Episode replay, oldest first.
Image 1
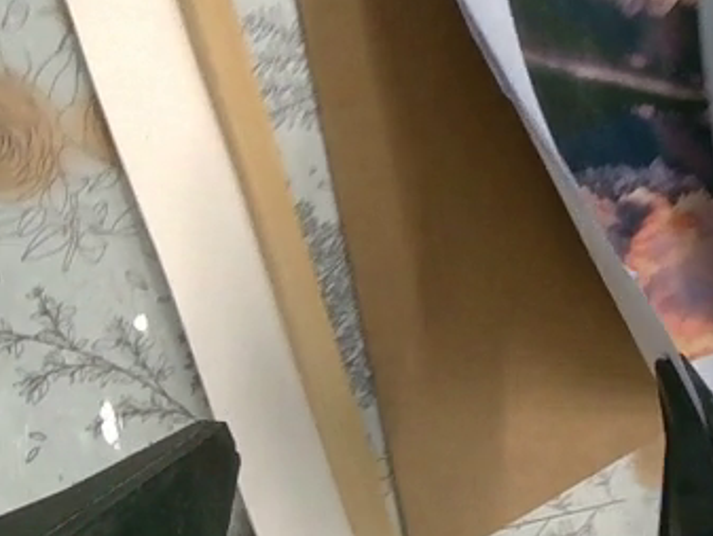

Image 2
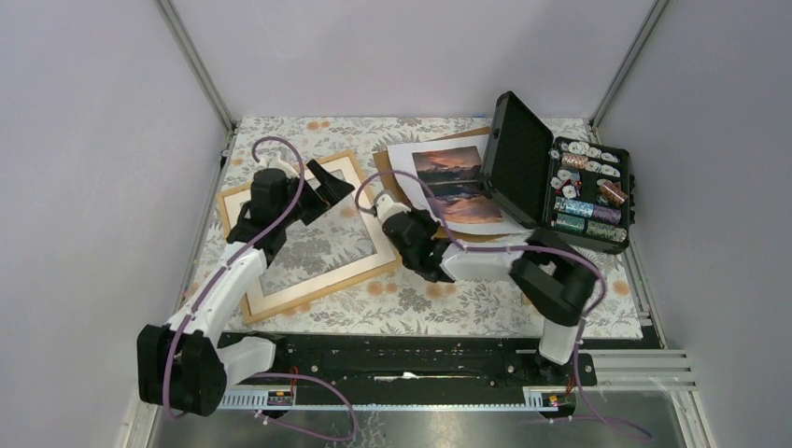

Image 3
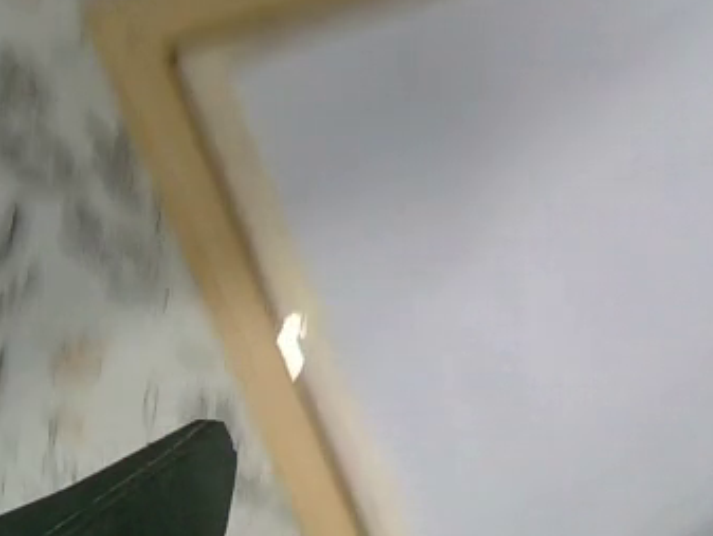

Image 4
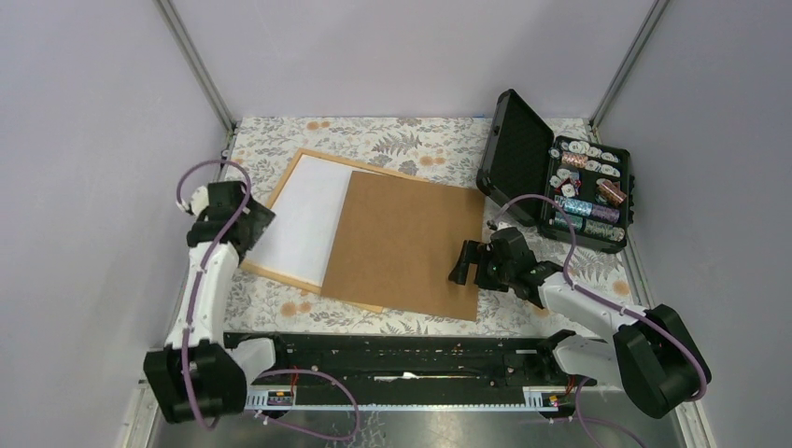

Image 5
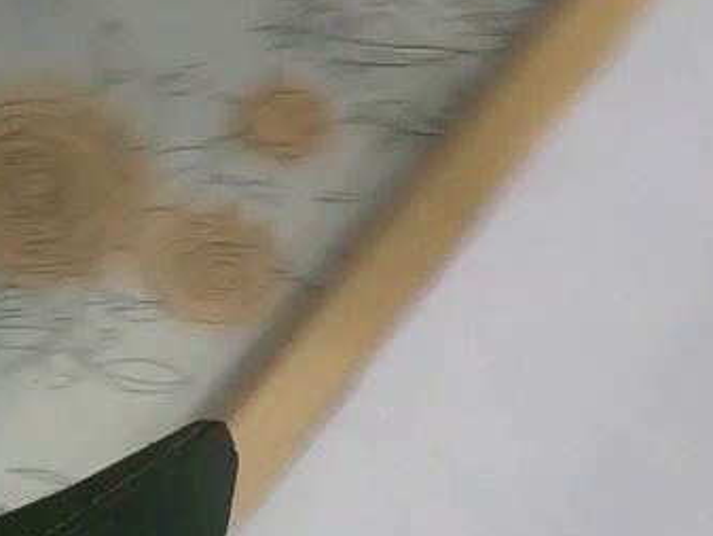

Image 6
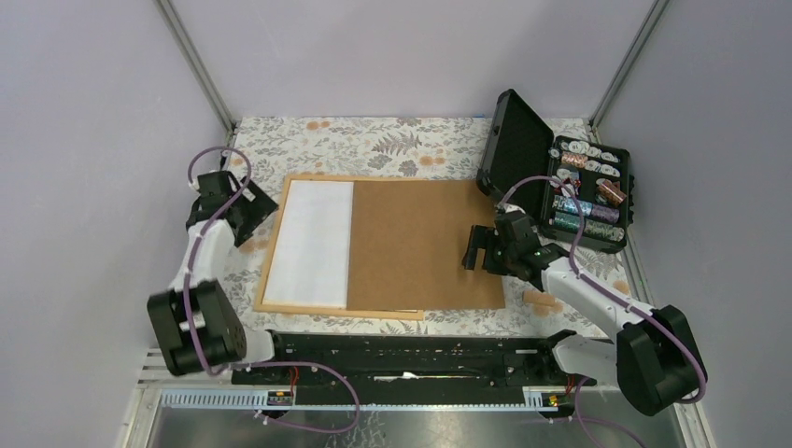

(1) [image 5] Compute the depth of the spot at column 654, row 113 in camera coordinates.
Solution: The range from the camera to the spot at column 654, row 113 is 24.9cm.
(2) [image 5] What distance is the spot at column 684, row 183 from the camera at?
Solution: The scene depth at the spot at column 684, row 183 is 25.5cm.
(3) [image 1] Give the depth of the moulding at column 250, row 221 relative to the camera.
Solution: Looking through the camera, the moulding at column 250, row 221 is about 34.1cm away.
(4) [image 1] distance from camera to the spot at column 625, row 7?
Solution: Relative to the camera, the spot at column 625, row 7 sits at a depth of 49.6cm.
